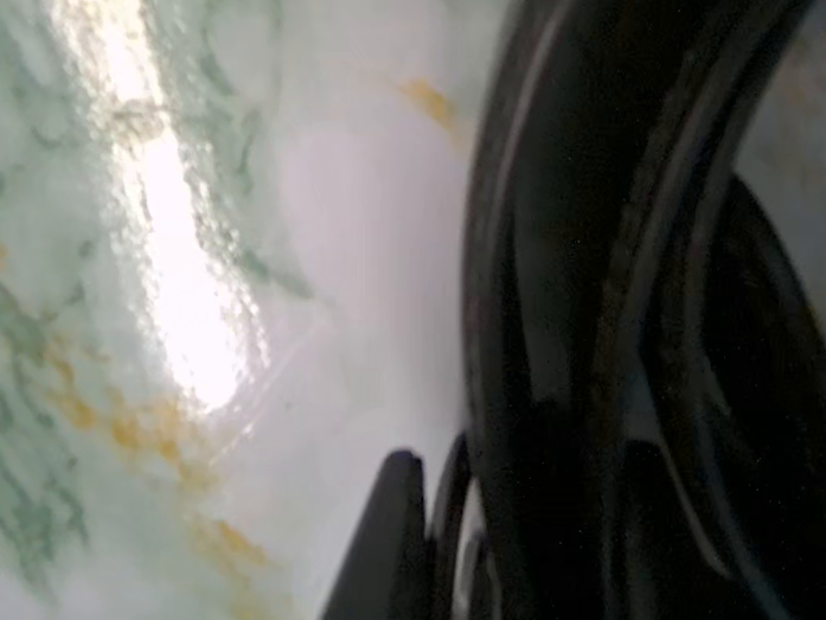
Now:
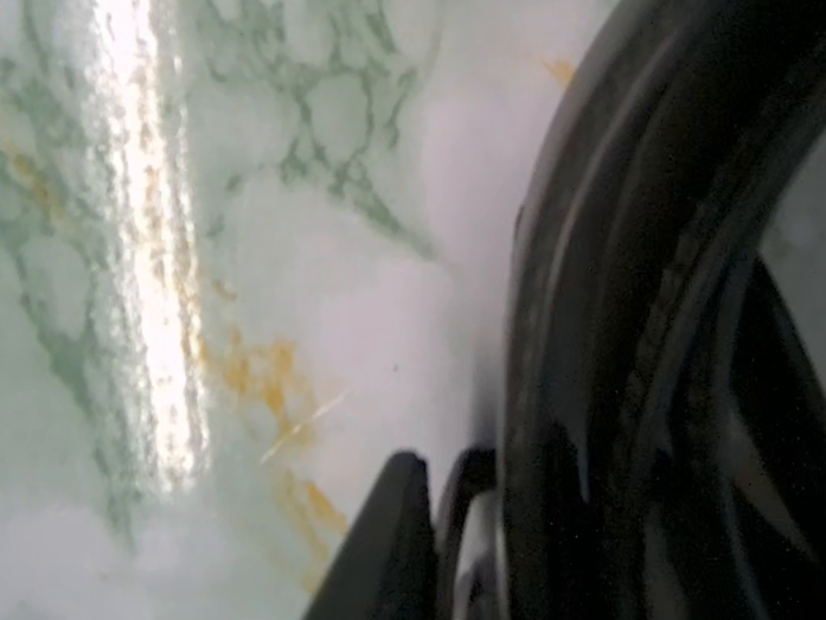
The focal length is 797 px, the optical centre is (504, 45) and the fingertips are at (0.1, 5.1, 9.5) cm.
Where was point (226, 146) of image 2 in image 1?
[71, 213]
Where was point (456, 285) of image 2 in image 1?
[338, 319]
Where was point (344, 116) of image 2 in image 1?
[190, 168]
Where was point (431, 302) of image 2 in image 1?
[314, 340]
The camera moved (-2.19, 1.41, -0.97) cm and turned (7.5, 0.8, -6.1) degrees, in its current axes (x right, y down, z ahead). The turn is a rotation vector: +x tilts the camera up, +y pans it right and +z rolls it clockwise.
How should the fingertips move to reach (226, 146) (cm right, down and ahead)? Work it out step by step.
Same point in image 1: (71, 213)
Lens distortion: small
Without the rotation = (71, 213) rotated by (-7.5, -0.8, 6.1) degrees = (20, 277)
Disparity in x = 20 − 226 = -206 px
Pixels from centre = 20 − 504 = -484 px
Depth = (focal length × move right − pixels from centre × move ahead) / disparity = (797 × (-2.19) − (-484) × (-0.97)) / (-206) = (-1745.43 − 469.48) / (-206) = -2214.91 / (-206) = 10.8 cm
Right of the camera = (x − centre x) × depth / focal length = (226 − 504) × 10.8 / 797 = -3.8 cm
Down from the camera = (y − centre y) × depth / focal length = (146 − 45) × 10.8 / 797 = 1.4 cm
From the fingertips = (right, down, depth) − fingertips = (-3.8, 1.4, 10.8) − (0.1, 5.1, 9.5) = (-3.9, -3.7, 1.3) cm
If I closed now, would that point be between the fingertips? no
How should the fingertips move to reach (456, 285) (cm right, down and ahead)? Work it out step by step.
Same point in image 1: (338, 319)
Lens distortion: small
Without the rotation = (338, 319) rotated by (-7.5, -0.8, 6.1) degrees = (281, 421)
Disparity in x = 281 − 456 = -175 px
Pixels from centre = 281 − 504 = -223 px
Depth = (focal length × move right − pixels from centre × move ahead) / disparity = (797 × (-2.19) − (-223) × (-0.97)) / (-175) = (-1745.43 − 216.31) / (-175) = -1961.74 / (-175) = 11.2 cm
Right of the camera ≈ -0.7 cm
Down from the camera ≈ 3.2 cm
From the fingertips = (right, down, depth) − fingertips = (-0.7, 3.2, 11.2) − (0.1, 5.1, 9.5) = (-0.8, -1.9, 1.7) cm
If I closed now, would that point be between the fingertips? no
